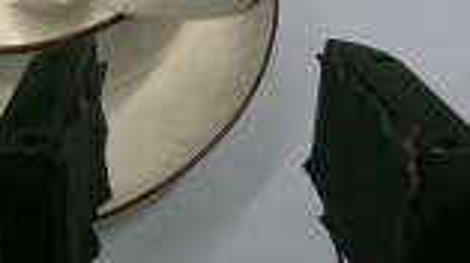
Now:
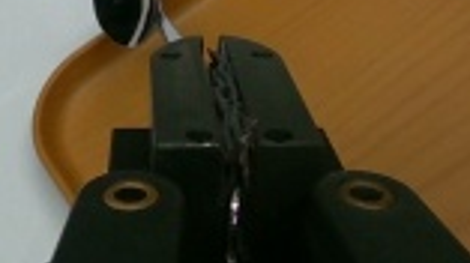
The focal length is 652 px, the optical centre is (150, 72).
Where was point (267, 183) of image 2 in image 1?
on the gripper
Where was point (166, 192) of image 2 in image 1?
on the gripper
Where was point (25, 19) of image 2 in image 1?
out of view
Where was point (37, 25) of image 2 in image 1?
out of view
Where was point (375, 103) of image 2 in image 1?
out of view
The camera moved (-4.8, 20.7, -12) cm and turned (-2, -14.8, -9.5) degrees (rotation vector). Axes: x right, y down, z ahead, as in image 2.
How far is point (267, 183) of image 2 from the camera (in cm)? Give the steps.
Same point in image 1: it moves with the camera, so can't triangulate
Estimated depth ≈ 8.2 cm
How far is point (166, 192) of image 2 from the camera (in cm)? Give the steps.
Same point in image 1: it moves with the camera, so can't triangulate
Estimated depth ≈ 7.5 cm
